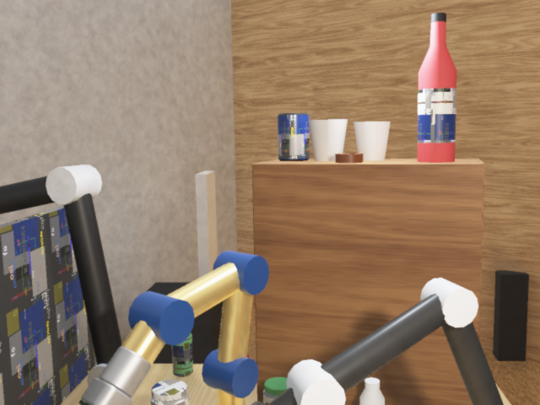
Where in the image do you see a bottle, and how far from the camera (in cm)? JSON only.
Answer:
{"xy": [437, 99], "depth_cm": 115.5}

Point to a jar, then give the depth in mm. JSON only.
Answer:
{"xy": [170, 393], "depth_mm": 1091}

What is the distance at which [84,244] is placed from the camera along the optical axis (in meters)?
1.12

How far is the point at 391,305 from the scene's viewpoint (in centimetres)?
118.7

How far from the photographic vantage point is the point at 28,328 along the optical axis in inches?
47.54

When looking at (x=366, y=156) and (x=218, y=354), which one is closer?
(x=218, y=354)

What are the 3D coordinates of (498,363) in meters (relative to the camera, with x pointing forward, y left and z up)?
(3.513, -1.400, -0.986)

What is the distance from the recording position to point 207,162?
436.3 centimetres

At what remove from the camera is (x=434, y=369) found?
117.8cm

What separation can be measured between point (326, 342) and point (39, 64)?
8.457 ft

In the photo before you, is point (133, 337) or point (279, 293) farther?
point (279, 293)

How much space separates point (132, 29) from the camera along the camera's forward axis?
3.67 meters

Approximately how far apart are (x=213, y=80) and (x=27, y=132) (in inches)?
64.23

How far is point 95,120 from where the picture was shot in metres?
3.47

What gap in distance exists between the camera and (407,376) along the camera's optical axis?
3.925 feet

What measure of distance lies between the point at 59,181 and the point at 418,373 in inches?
32.28

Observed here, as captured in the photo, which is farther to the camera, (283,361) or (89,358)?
(89,358)

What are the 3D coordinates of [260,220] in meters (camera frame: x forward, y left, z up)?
(1.245, 0.021, -0.039)

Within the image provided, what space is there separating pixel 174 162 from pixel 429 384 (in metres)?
3.12
